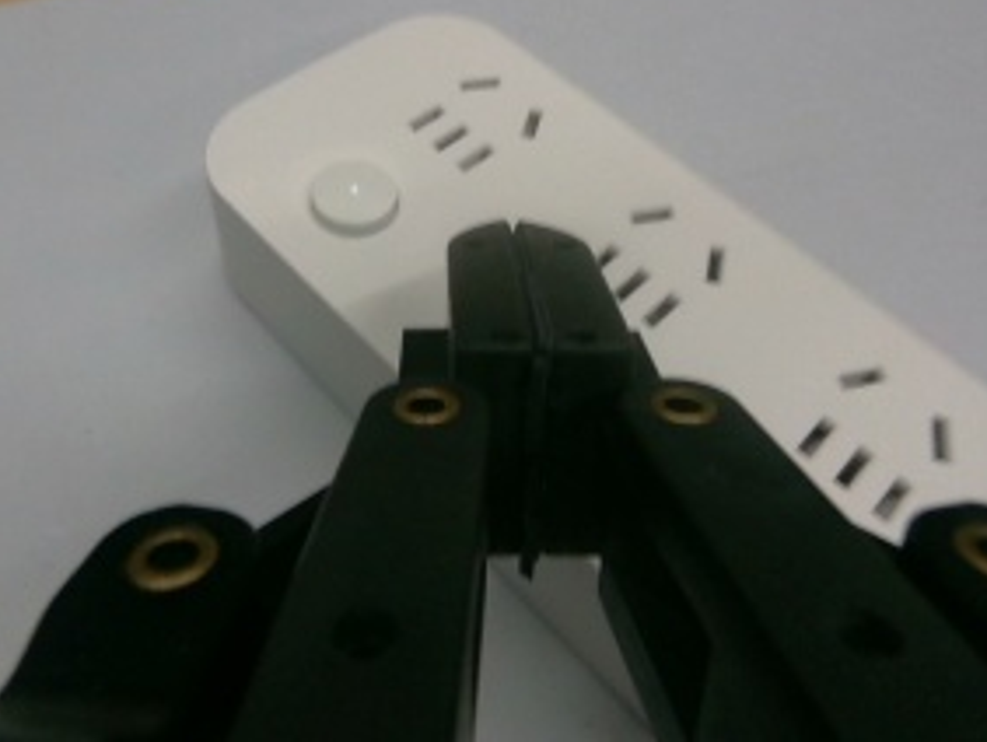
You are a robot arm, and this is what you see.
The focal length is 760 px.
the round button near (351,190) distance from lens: 126 millimetres.
